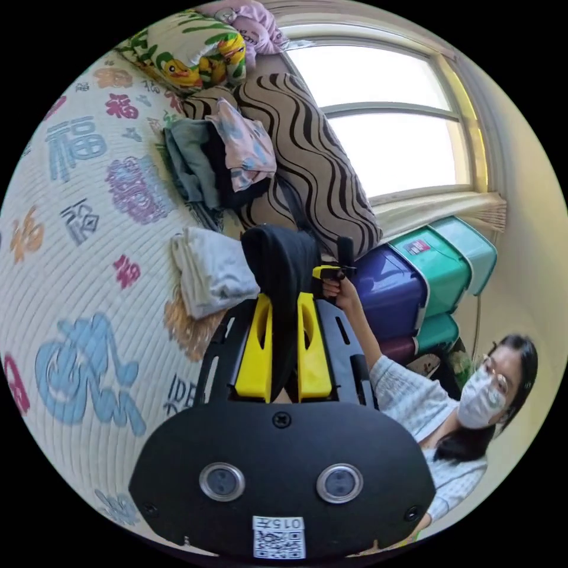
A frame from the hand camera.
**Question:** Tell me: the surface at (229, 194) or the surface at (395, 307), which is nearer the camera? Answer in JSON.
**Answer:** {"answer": "surface at (229, 194)"}

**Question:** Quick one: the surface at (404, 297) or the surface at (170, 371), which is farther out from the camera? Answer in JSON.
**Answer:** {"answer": "surface at (404, 297)"}

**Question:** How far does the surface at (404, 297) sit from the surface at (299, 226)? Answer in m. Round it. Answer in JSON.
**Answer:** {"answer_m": 0.59}

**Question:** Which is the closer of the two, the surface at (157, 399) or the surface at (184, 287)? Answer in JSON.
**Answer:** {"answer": "surface at (157, 399)"}

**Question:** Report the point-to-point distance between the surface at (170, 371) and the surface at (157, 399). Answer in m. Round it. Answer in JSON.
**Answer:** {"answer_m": 0.05}

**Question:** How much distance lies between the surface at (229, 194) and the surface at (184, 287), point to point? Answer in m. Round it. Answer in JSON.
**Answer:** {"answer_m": 0.29}

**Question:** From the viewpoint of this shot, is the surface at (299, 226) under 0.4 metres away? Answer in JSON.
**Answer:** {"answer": false}

